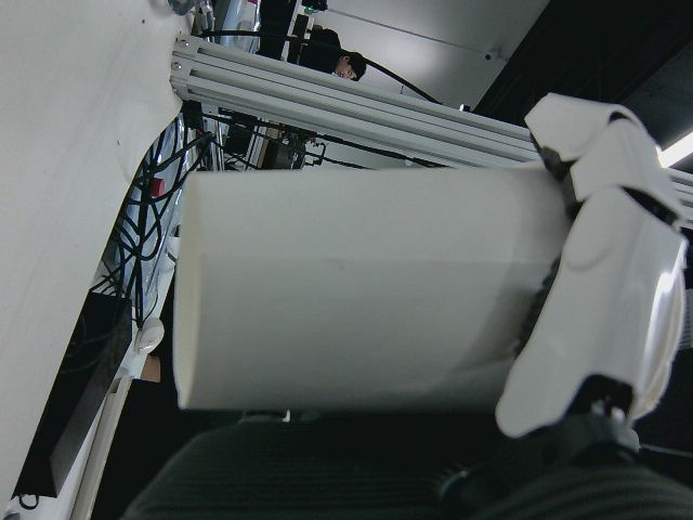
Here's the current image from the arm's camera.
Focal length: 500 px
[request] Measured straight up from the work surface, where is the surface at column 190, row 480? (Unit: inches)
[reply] 6.6
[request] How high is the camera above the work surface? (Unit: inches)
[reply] 7.0
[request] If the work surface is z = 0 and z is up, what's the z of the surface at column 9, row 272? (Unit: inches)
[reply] 0.0
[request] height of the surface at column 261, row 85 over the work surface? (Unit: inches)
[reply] 3.9
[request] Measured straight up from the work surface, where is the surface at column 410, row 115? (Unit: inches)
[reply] 10.4
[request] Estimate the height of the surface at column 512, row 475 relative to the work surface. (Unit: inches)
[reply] 8.9
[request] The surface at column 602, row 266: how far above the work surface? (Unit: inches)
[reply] 9.1
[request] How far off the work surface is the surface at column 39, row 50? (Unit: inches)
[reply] 0.0
